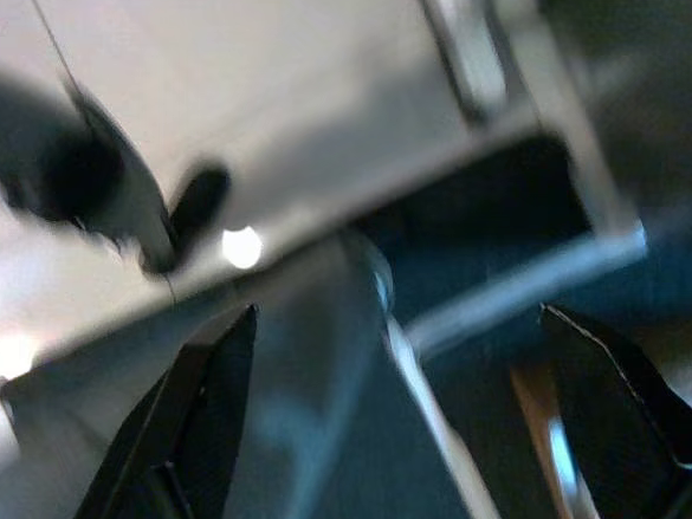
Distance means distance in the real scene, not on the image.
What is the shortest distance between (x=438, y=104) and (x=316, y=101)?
17.8 centimetres

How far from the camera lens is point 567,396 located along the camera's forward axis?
0.100 m

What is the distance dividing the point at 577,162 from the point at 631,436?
65.3 centimetres

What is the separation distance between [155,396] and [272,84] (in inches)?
27.41

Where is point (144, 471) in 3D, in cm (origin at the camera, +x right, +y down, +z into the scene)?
(-2.8, 2.9, 6.6)

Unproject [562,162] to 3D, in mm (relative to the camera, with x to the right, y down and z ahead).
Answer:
(298, -134, 649)

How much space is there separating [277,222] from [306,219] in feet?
0.150

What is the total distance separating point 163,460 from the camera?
67 millimetres

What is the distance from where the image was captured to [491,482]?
0.635 meters

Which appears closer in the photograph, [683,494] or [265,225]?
[683,494]

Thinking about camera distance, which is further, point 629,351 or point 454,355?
point 454,355

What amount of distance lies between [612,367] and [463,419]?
590mm

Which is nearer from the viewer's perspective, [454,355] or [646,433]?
[646,433]

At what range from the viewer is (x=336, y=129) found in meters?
0.705

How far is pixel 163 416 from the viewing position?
2.94 inches

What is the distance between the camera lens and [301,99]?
27.89 inches

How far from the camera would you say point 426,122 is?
2.245 feet

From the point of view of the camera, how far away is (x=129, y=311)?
743 millimetres

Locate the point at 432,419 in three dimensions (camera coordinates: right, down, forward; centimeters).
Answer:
(11.4, 21.1, 63.2)

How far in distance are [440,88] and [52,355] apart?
0.721 meters

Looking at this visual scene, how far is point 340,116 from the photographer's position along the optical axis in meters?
0.702
